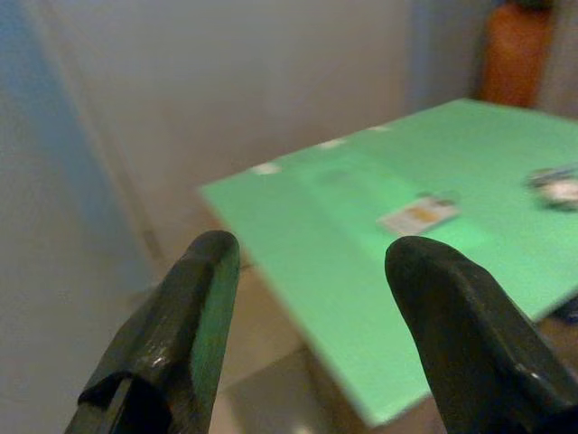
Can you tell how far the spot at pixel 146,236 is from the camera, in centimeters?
Its depth is about 100.9 centimeters.
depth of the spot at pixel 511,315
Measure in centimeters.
That's 6.4 centimeters.
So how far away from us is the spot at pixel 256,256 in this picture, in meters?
Close to 0.422 meters.
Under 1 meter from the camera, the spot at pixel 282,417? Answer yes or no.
Yes
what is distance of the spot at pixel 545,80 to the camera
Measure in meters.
Somewhere near 0.977 meters.
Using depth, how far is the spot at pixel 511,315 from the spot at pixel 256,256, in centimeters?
approx 36.8 centimeters
